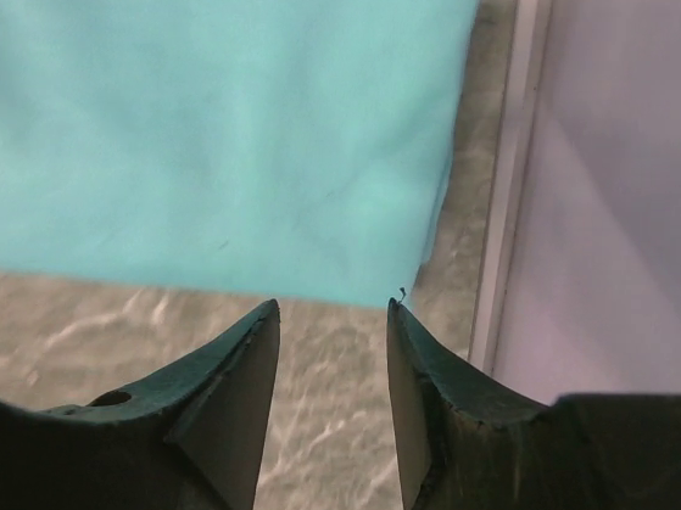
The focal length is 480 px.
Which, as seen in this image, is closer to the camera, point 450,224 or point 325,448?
point 450,224

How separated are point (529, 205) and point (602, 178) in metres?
0.060

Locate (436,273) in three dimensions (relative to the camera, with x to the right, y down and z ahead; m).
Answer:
(0.053, 0.010, 0.264)

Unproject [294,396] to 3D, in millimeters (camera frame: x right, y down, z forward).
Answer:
(-29, 87, 296)

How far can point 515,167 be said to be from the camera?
242 mm

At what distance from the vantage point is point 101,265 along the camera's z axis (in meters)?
0.232

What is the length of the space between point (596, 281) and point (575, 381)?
0.158 ft

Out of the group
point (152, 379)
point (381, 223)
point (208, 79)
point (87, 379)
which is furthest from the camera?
point (87, 379)

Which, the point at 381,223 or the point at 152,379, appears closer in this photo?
the point at 152,379

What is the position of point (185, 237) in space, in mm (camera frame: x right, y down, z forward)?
(-71, -8, 221)

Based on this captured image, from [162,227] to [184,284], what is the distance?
0.034 m

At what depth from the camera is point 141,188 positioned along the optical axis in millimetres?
208

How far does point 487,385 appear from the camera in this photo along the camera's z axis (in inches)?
3.31

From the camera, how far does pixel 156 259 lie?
9.00 inches

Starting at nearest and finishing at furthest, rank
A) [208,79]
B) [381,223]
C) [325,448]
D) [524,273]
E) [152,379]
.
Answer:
[152,379] < [208,79] < [381,223] < [524,273] < [325,448]

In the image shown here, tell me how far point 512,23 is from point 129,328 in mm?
252

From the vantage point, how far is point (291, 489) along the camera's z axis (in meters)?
0.331

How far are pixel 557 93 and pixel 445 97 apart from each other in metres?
0.060

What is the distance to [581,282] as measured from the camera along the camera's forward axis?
0.656 ft

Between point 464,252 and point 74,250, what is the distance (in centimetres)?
19.5

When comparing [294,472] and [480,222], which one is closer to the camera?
[480,222]

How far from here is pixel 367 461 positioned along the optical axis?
32.2 centimetres

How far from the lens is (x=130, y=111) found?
19.4 centimetres
